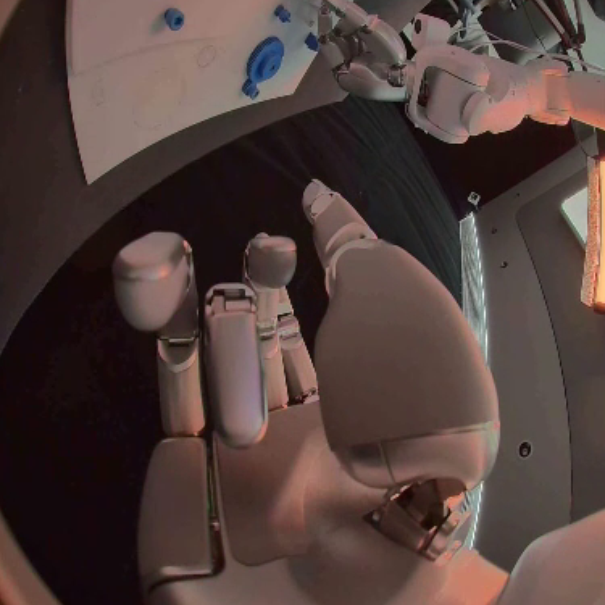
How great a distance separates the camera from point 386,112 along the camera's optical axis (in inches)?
71.15

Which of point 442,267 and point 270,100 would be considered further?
point 442,267

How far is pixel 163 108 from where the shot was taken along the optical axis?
0.17m

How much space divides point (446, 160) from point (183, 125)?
2.87 metres

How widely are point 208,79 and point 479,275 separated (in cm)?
226.7

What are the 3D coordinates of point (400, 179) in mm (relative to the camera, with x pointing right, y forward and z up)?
(820, 1578, 819)

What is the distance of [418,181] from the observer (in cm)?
179.8

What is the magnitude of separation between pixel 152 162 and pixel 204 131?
0.298 feet

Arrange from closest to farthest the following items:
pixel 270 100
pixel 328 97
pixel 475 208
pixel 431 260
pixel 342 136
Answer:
1. pixel 270 100
2. pixel 328 97
3. pixel 342 136
4. pixel 431 260
5. pixel 475 208

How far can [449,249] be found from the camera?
1.85 meters

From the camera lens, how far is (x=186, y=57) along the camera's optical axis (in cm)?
14.3

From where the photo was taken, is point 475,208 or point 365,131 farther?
point 475,208

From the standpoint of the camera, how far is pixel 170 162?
0.26 meters

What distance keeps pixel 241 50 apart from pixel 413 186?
195.9 centimetres

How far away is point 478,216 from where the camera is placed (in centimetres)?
203.2

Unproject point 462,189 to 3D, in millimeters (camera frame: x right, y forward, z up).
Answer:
(2005, 2109, 1113)

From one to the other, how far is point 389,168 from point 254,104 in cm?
154.9

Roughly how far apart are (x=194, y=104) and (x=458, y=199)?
3.03 metres

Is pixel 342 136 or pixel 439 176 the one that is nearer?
pixel 342 136

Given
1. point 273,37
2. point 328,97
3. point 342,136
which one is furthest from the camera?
point 342,136

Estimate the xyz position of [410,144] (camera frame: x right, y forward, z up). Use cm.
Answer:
(117.8, 193.7, 138.7)

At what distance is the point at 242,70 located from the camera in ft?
0.72

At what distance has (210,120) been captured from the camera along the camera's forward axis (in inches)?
10.53
